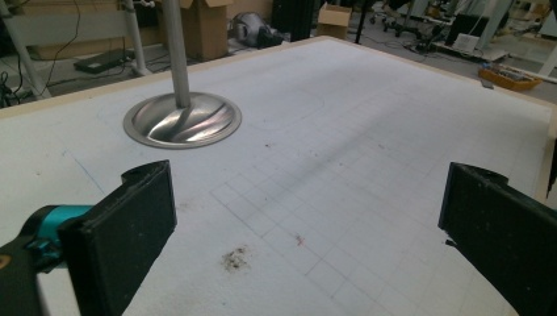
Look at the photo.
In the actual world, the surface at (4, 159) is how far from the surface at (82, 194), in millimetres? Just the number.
106
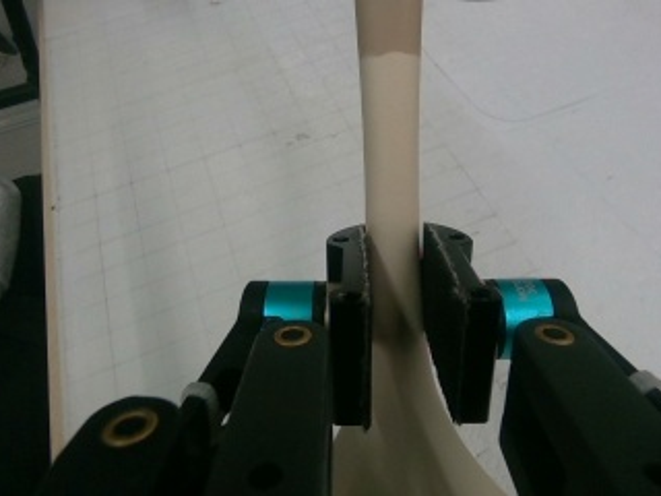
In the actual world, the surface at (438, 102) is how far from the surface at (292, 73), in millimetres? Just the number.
109
